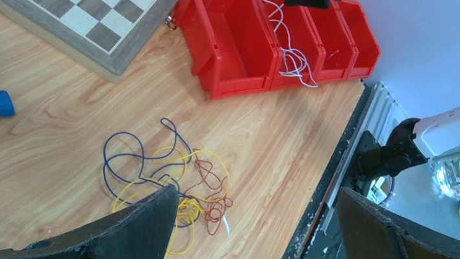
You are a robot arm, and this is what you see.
### From the tips of the fingers, how far is it to the chessboard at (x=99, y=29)?
34.0 centimetres.

